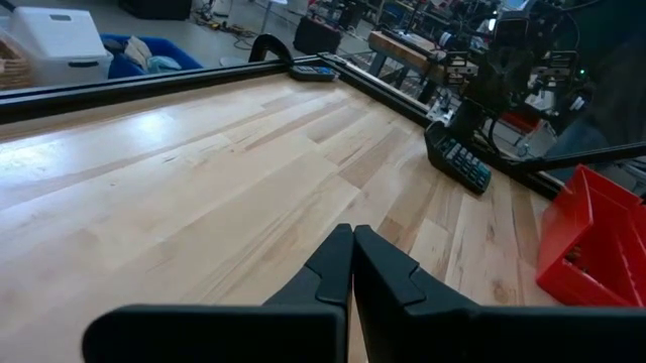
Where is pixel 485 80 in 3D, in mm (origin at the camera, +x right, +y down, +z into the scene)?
(268, -175, 545)

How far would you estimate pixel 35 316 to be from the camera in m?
0.190

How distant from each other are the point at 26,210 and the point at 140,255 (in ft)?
0.287

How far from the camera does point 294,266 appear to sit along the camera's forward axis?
290 millimetres

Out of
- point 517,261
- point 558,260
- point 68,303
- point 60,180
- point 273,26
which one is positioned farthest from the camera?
point 273,26

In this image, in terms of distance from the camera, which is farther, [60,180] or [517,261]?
[517,261]

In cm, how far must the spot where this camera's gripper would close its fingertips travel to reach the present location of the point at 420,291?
4.8

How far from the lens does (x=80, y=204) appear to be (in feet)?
0.843

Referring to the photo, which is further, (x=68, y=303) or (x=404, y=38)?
(x=404, y=38)

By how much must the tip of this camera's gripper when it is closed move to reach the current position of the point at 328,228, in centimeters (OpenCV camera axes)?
(-0.6, 2.8, 23.8)

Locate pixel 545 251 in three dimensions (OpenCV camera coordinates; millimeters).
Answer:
(300, 92, 441)

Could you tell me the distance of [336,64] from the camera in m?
0.794

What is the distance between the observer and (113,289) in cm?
21.7

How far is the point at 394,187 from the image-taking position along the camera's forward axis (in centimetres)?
46.8

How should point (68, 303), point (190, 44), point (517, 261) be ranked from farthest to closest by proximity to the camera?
1. point (190, 44)
2. point (517, 261)
3. point (68, 303)

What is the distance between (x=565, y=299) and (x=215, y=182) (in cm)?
42.7

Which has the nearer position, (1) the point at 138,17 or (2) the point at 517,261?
(2) the point at 517,261

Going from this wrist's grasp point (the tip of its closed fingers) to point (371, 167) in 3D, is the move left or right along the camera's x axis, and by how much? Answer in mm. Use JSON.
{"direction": "right", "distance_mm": 59}

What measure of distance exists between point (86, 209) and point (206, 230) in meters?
0.092

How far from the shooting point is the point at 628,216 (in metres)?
0.529

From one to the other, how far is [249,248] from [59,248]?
135mm

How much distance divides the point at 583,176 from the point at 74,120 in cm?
67.7

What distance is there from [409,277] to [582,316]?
3.6 centimetres

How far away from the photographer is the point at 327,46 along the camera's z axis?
3.517 meters

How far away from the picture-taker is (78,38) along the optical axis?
1.522 meters

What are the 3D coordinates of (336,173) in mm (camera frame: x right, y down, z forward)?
(15, -14, 437)

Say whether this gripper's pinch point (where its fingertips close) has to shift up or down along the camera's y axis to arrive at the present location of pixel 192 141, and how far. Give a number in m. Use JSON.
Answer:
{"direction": "up", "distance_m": 0.068}
